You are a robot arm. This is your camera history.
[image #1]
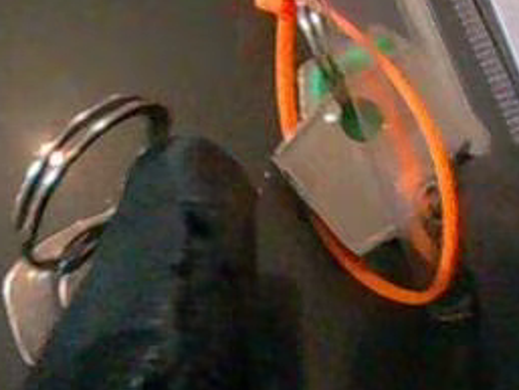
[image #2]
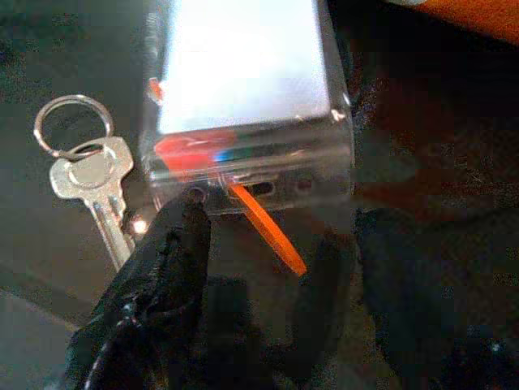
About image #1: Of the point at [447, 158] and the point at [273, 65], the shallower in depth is the point at [447, 158].
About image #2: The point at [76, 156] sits 12 centimetres from the camera.
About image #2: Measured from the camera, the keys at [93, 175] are 12 centimetres away.
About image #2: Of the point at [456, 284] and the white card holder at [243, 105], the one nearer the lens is the point at [456, 284].
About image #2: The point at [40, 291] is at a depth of 11 centimetres.
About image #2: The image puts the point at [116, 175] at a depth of 12 centimetres.
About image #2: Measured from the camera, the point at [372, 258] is 9 centimetres away.
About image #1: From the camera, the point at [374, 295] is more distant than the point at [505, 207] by 3 centimetres.
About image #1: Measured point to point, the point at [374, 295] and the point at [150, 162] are 4 centimetres apart.
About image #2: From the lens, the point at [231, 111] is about 11 centimetres away.
